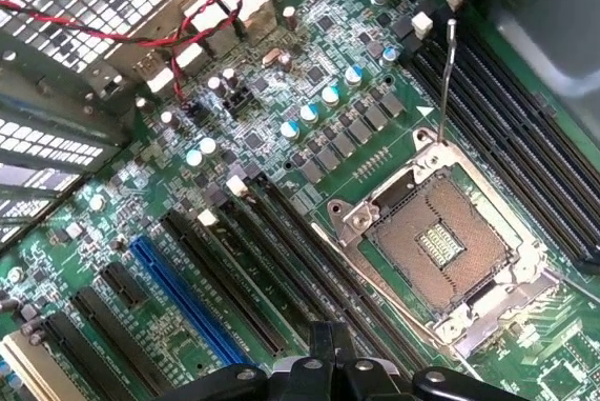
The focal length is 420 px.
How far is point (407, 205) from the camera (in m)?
0.207
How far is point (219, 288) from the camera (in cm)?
20.3
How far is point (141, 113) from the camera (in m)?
0.215
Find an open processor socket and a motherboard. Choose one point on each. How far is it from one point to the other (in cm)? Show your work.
Open processor socket: at (448, 248), depth ≈ 20.7 cm
Motherboard: at (309, 148), depth ≈ 21.1 cm
Difference in the image plane ≈ 8.6 cm
Depth difference = 21.1 - 20.7 = 0.4 cm
Distance = sqrt(difference in the image plane^2 + depth difference^2) = sqrt(8.6^2 + 0.4^2) = 8.6 cm
